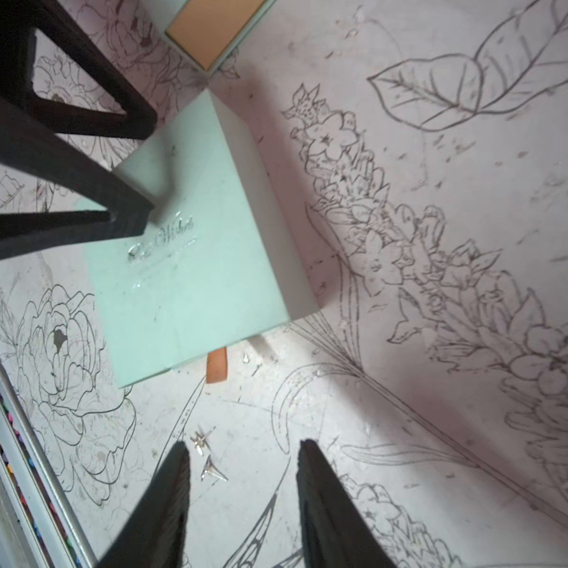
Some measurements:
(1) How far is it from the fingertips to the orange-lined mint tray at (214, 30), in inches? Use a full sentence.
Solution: Measured at the fingertips, my distance to the orange-lined mint tray at (214, 30) is 6.5 in.
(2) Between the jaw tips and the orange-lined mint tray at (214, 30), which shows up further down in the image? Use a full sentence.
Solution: In the image, the jaw tips appear further down.
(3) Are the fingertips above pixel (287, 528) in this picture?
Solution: Yes.
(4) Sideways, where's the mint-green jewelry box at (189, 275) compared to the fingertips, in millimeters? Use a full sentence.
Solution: The lateral offset of the mint-green jewelry box at (189, 275) from the gripper fingertips is 22 mm left.
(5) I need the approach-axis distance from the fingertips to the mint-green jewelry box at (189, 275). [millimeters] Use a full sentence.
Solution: The fingertips would draw level with the mint-green jewelry box at (189, 275) after a forward move of 53 mm.
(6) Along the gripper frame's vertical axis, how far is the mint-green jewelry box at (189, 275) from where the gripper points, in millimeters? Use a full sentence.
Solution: In the tool frame, the vertical correction needed to align with the mint-green jewelry box at (189, 275) is 31 mm up.
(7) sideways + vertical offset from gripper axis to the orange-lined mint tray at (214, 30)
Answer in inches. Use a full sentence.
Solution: The alignment correction needed for the orange-lined mint tray at (214, 30) in the gripper's own frame is 0.6 in left and 4.6 in up.
